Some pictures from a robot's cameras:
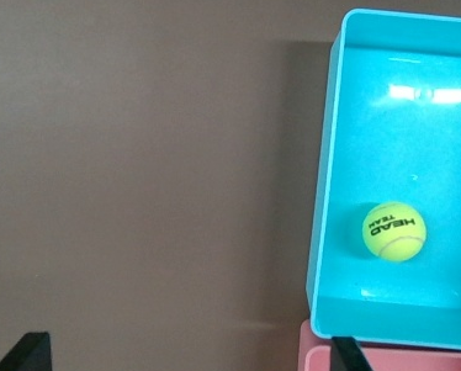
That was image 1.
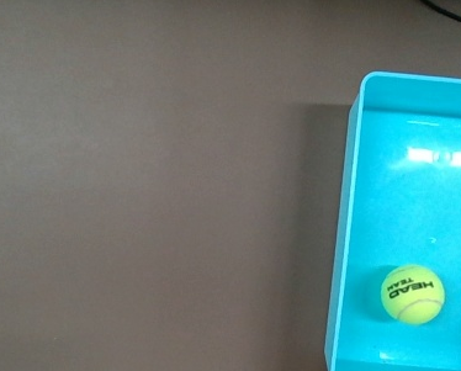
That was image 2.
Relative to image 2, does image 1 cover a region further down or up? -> Down.
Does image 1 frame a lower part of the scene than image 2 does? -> Yes.
